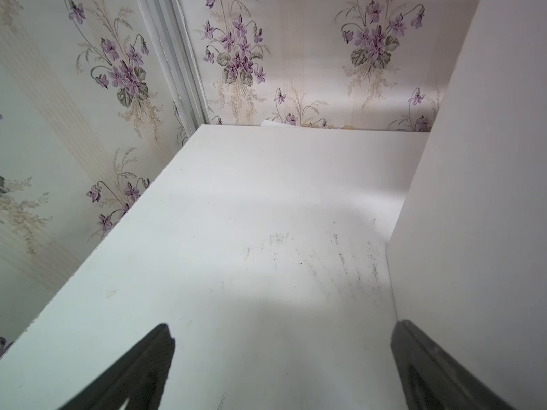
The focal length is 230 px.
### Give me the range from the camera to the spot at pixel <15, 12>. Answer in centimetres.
22.5 cm or so.

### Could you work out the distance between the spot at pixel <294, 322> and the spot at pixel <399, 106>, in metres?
Around 0.375 m.

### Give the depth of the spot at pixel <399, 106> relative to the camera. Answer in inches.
15.1 in from the camera.

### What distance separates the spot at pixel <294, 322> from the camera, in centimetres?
About 18.8 cm from the camera.

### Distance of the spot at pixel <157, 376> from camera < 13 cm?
Yes

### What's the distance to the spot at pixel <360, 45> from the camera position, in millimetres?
Somewhere near 347 mm.

